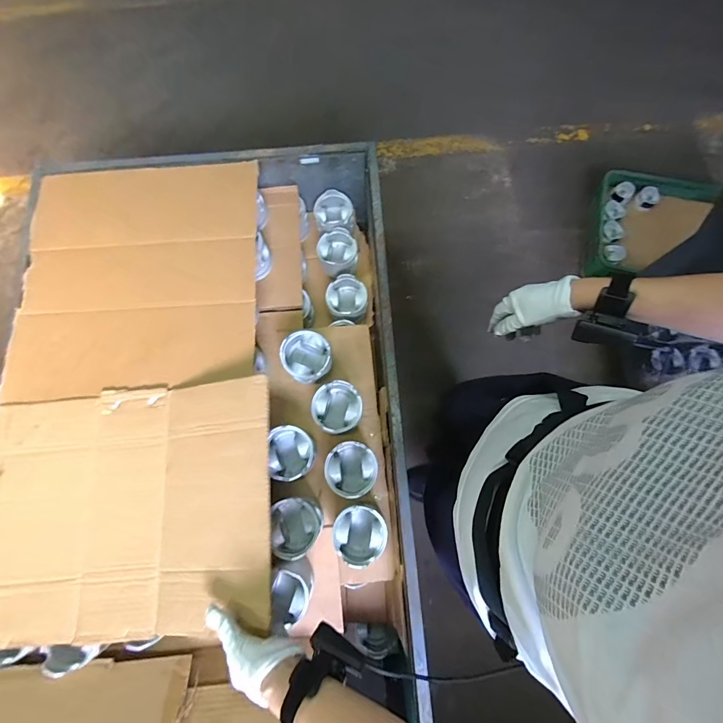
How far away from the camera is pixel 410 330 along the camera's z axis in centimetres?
139.3

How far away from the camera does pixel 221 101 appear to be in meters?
1.982

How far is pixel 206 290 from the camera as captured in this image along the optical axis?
2.273 ft

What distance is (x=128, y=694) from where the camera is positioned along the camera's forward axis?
553 mm

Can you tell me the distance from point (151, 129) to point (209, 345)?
69.11 inches

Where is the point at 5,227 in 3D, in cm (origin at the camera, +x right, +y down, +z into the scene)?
(-142.2, -53.7, 145.1)

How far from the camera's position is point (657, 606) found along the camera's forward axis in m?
0.172

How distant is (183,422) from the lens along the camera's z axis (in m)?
0.617

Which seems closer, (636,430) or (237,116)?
(636,430)

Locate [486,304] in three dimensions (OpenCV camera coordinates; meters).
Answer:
(0.484, -0.223, 1.411)

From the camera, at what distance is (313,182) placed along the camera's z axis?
0.852 metres

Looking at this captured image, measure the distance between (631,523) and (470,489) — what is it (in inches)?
8.91

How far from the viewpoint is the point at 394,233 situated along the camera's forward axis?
1.434 metres

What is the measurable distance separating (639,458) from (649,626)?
92 millimetres

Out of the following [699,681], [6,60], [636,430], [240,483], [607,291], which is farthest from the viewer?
[6,60]

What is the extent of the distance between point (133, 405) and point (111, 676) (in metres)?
0.419

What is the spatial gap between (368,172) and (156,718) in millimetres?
1016

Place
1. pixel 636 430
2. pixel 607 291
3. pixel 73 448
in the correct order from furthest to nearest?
pixel 73 448
pixel 607 291
pixel 636 430

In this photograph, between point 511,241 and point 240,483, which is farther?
point 511,241

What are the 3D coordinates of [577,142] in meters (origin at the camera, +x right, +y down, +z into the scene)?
(0.908, -0.923, 1.529)

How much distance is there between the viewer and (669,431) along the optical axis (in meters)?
0.220

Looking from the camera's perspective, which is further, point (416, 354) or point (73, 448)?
point (416, 354)

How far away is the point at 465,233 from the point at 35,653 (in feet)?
5.343
